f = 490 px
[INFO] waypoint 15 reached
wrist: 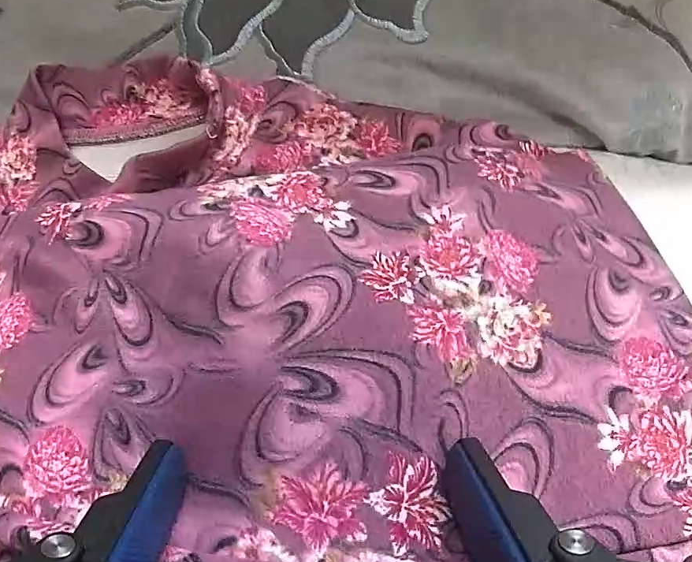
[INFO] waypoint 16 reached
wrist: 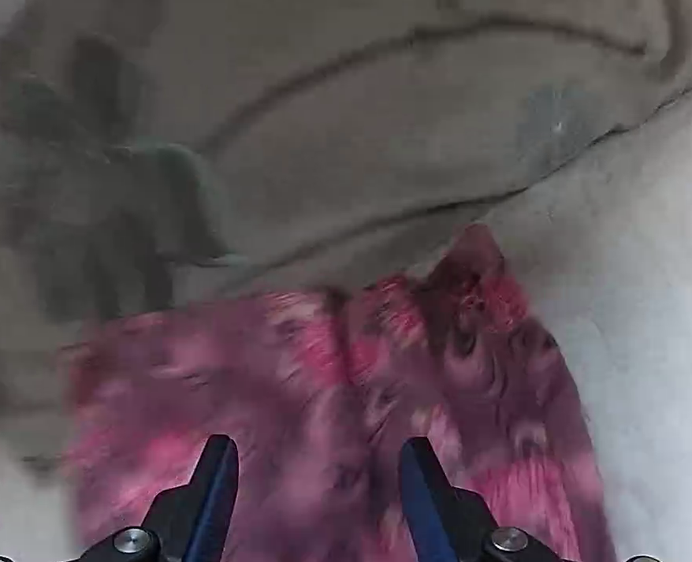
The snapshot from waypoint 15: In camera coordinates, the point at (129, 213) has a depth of 17.8 cm.
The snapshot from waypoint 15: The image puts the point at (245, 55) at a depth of 23.2 cm.
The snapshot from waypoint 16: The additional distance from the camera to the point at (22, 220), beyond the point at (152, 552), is 18.3 cm.
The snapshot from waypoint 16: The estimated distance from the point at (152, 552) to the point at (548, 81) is 20.2 cm.
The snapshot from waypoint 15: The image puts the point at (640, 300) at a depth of 15.2 cm.
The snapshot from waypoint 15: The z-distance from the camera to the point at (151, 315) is 14.9 cm.
